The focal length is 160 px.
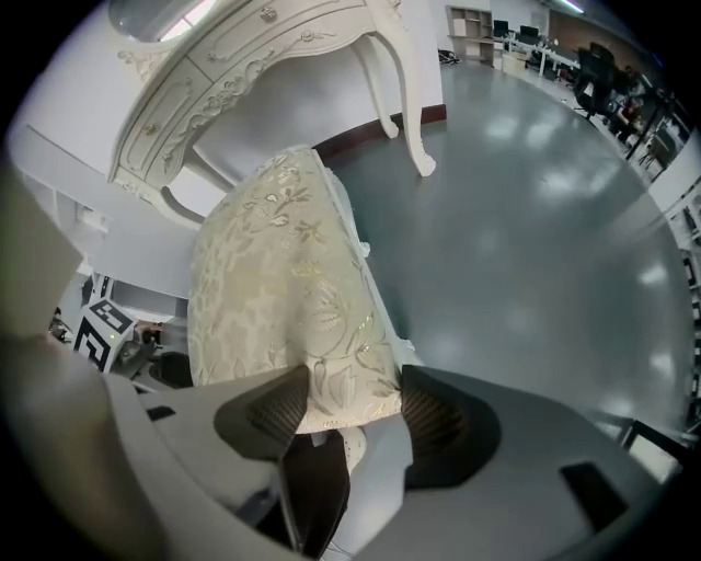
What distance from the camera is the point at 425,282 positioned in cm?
48.8

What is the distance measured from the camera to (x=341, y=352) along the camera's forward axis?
0.311ft

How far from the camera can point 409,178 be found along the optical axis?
24.33 inches

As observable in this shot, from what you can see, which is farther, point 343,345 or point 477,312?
point 477,312

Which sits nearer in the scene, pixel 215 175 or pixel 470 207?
pixel 470 207

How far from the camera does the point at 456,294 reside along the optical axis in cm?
44.3

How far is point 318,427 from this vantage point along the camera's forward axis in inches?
3.58

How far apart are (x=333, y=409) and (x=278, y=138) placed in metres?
1.132

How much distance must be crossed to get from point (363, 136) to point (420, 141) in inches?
18.89

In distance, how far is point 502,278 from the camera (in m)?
0.394

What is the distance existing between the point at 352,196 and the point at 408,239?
0.350 m

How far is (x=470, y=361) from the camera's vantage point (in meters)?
0.378

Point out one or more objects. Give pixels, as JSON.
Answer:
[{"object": "white carved dressing table", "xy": [251, 56]}]

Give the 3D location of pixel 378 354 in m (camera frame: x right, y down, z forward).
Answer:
(0.014, 0.040, 0.091)

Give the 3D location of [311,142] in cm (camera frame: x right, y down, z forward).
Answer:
(-24.2, -80.8, 75.4)

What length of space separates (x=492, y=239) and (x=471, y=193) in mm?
205

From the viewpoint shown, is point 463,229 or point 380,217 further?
point 380,217

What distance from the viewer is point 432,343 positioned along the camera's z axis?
434 mm
